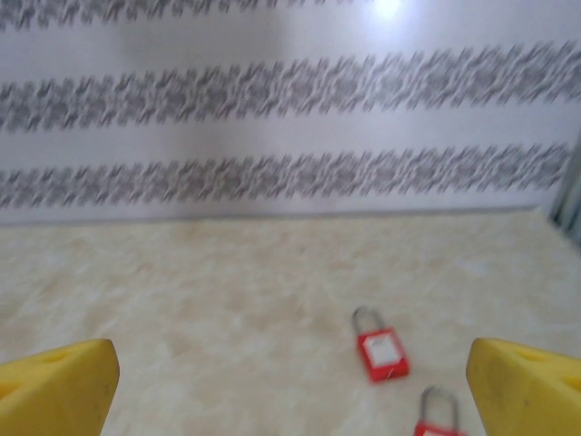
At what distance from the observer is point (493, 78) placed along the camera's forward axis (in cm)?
46.0

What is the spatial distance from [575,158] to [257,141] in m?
0.458

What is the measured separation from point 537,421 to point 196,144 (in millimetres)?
531

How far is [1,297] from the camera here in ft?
1.592

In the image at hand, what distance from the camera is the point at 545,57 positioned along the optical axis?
0.442 meters

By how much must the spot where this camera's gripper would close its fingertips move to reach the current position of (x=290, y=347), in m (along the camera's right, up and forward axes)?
(0.000, -0.100, 0.290)

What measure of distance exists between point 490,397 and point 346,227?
47.4cm

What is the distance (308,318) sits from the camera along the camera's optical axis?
1.360 feet

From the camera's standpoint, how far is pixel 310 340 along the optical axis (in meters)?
0.389

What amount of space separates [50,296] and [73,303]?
43 millimetres

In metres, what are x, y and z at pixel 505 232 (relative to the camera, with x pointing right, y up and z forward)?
(0.311, -0.016, 0.514)

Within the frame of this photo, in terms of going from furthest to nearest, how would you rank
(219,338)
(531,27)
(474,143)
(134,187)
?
(134,187) → (474,143) → (531,27) → (219,338)

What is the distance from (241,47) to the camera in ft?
1.513

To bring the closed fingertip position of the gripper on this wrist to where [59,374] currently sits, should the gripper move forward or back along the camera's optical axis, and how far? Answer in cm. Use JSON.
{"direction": "back", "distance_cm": 2.2}

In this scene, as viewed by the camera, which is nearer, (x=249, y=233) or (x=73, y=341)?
(x=73, y=341)

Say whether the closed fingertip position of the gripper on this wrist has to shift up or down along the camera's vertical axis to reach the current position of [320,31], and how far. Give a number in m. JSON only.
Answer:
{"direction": "up", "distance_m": 0.274}

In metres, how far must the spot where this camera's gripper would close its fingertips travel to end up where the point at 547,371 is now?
0.056

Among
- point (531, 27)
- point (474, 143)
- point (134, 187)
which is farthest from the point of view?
point (134, 187)

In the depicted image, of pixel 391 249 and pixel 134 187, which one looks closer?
pixel 391 249

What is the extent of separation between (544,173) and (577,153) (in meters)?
0.047

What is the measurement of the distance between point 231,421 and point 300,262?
0.223 meters

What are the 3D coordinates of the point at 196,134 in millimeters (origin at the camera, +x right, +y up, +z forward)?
(-140, 129, 530)

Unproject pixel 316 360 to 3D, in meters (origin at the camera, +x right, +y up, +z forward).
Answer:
(0.026, -0.143, 0.367)

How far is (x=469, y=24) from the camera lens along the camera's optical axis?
1.408ft

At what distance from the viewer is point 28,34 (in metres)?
0.466

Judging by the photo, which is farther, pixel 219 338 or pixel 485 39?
pixel 485 39

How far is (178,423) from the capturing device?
1.063ft
